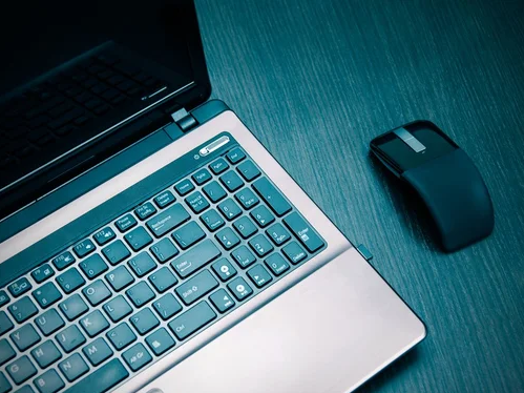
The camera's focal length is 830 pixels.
Q: Work out how far the keyboard key located at column 195, row 259 is from the enter key located at column 304, row 232. Give it in cm.
A: Around 7.7 cm.
Q: What's the biggest dimension of the enter key located at column 304, row 232 (cm)?
A: About 3.1 cm, I think.
Q: What's the biggest dimension of the keyboard key located at column 195, row 259 (cm)?
A: Roughly 3.2 cm at its longest.
